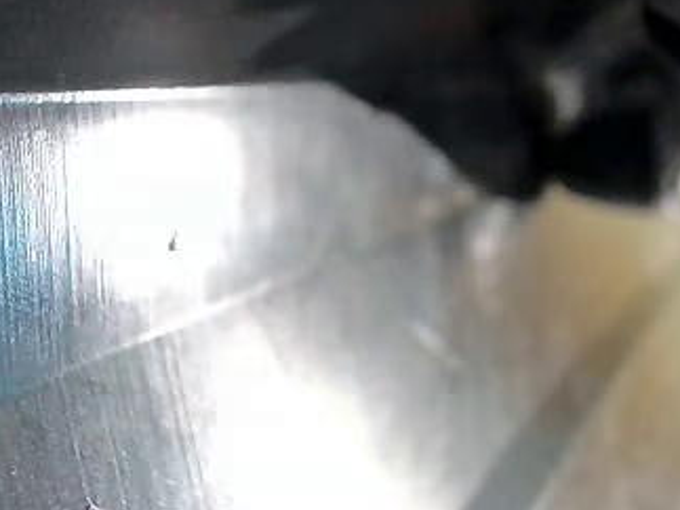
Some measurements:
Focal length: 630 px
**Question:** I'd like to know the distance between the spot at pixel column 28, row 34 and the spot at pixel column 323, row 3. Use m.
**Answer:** 0.029m

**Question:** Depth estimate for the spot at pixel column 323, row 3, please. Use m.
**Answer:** 0.065m

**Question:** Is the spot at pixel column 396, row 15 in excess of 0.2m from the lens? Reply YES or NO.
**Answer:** NO

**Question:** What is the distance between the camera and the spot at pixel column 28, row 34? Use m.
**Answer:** 0.047m

